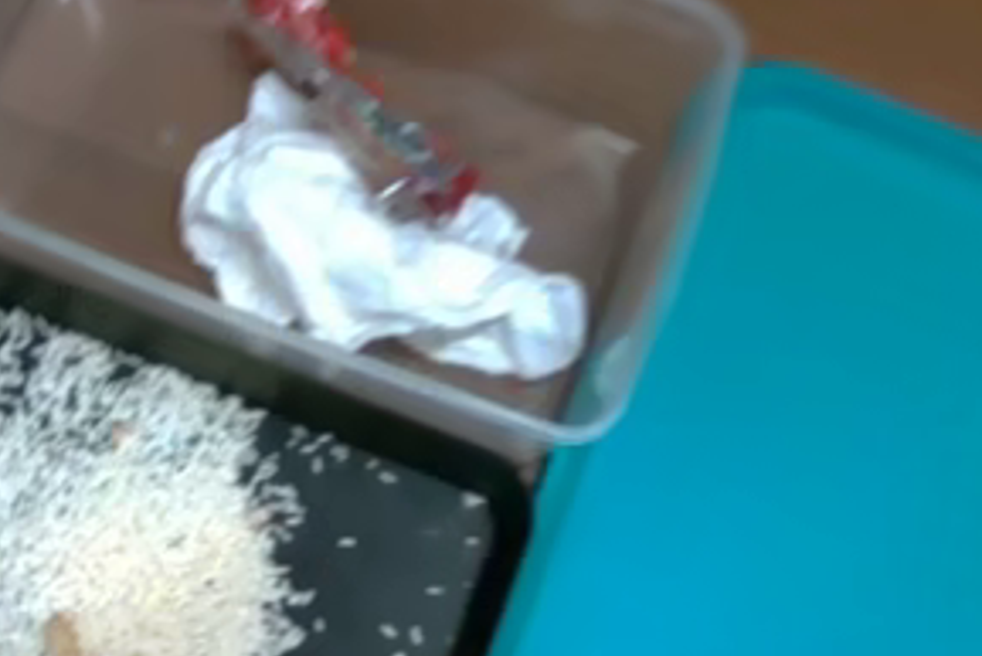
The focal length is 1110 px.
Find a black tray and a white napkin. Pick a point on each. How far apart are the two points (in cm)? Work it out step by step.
Black tray: at (395, 494), depth ~ 45.5 cm
White napkin: at (351, 273), depth ~ 43.0 cm
Difference in the image plane ~ 9.0 cm
Depth difference = 45.5 - 43.0 = 2.5 cm
Straight-line distance = sqrt(difference in the image plane**2 + depth difference**2) = sqrt(9.0**2 + 2.5**2) = 9.3 cm
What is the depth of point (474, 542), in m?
0.453
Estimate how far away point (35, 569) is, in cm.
43.1
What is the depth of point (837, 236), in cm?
50.7
